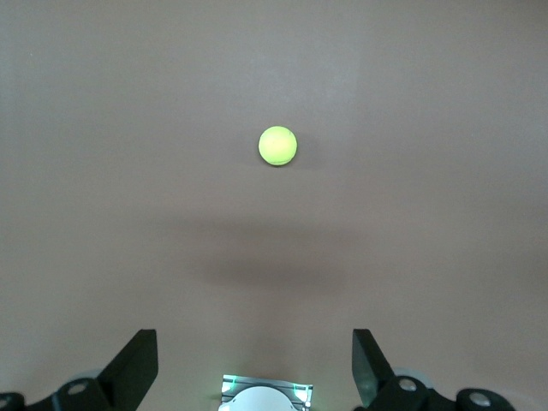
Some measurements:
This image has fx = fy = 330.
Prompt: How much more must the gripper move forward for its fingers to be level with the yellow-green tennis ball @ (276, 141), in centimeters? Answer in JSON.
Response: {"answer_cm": 40.6}

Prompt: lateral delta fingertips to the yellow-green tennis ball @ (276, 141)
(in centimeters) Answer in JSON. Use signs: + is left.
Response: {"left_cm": -1.0}

